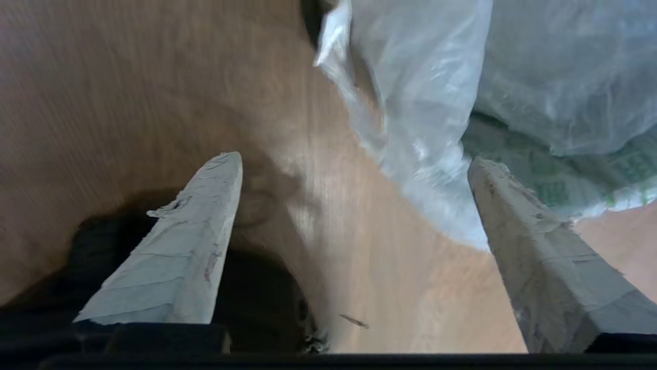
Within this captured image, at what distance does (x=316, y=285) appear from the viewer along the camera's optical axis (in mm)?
663

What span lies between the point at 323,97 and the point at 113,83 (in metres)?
0.259

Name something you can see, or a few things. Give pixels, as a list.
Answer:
- bag (426,103)

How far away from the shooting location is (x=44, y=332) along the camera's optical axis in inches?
11.94

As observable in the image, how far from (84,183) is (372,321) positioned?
2.044 feet

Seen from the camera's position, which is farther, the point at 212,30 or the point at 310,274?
the point at 310,274

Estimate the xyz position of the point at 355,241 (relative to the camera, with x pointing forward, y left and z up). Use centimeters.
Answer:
(61.5, -4.6, -10.7)

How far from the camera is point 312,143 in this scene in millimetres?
487

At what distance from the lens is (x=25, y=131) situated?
0.414 meters

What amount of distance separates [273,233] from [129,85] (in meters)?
0.302

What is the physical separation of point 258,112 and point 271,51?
0.081 metres

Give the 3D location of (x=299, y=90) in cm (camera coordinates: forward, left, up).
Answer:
(44.1, 4.1, 12.4)

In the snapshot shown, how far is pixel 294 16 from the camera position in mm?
392

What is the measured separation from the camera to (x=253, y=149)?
1.563ft

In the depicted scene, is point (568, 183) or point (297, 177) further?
point (297, 177)

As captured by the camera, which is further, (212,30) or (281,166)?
(281,166)

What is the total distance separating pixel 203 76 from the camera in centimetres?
41.3

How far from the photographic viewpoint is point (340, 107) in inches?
18.25
